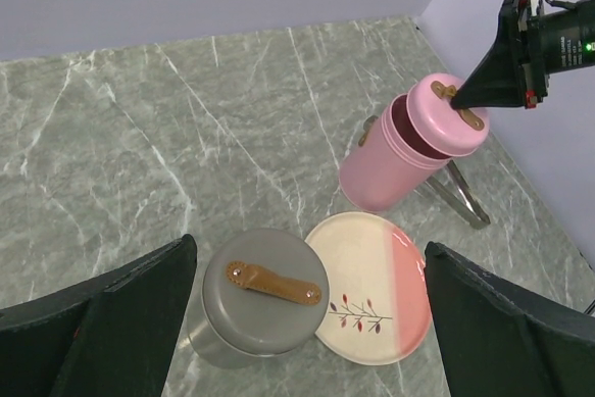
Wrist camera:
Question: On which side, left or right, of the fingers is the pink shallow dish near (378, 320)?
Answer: right

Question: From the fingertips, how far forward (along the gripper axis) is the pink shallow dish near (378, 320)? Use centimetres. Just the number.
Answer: 13.4

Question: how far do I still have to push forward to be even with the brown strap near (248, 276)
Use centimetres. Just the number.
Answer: 7.3

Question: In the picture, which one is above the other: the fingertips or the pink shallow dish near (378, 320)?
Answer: the fingertips

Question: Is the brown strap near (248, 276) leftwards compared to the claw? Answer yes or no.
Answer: yes

